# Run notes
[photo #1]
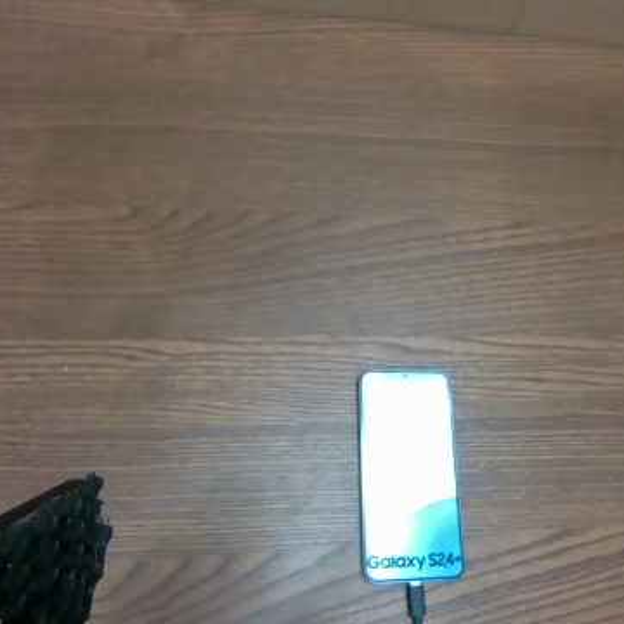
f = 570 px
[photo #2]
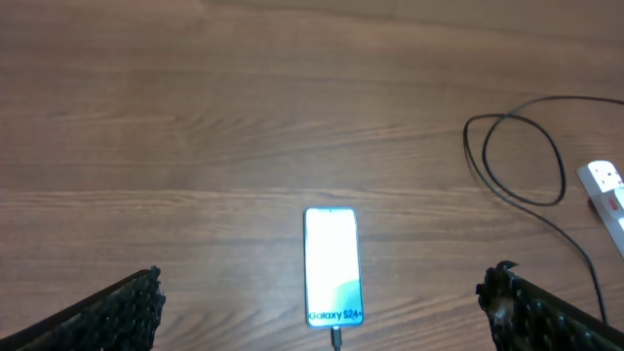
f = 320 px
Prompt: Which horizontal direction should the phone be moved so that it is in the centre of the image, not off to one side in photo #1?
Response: left

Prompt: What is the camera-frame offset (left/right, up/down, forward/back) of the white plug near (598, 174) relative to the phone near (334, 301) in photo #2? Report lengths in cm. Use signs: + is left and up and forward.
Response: -48.3, 16.8, 14.3

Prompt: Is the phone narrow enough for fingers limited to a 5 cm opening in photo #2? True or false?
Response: false

